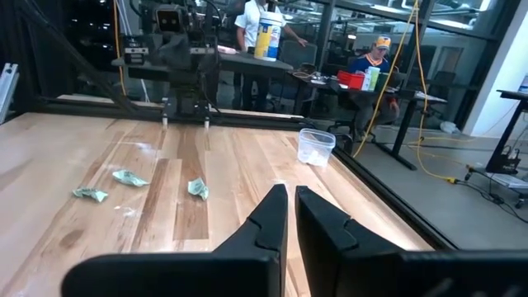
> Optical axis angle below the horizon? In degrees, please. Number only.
22
